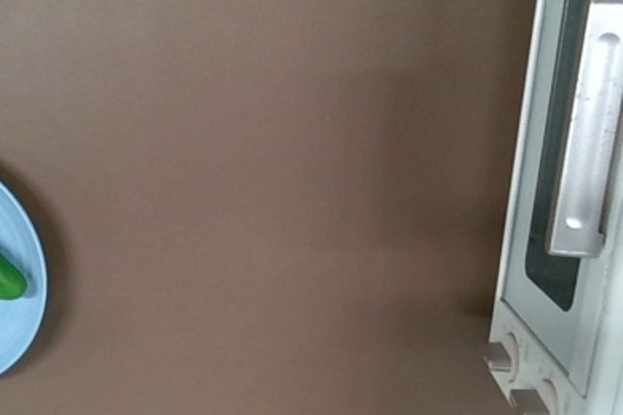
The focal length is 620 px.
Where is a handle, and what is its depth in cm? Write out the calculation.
Location: (612, 19)
Opposite edges: (569, 121), (616, 130)
Span in pixels = sqrt((616 - 569)**2 + (130 - 121)**2) = 48 px
True span ~ 2.4 cm
Depth = focal length * true span / span in pixels = 620 * 2.4 / 48 = 31.0 cm
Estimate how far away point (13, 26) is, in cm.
50.0
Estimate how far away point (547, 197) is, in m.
0.423
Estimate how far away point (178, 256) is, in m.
0.544
